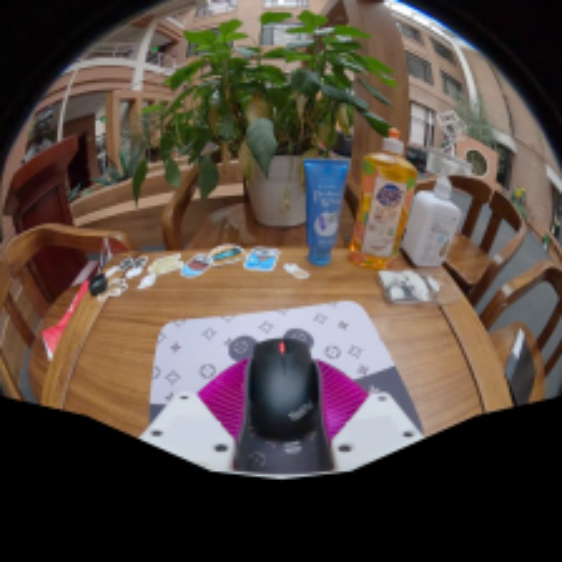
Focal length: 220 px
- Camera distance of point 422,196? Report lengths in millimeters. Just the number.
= 286
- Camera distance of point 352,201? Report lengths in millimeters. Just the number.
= 711
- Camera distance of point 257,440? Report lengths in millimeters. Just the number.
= 147
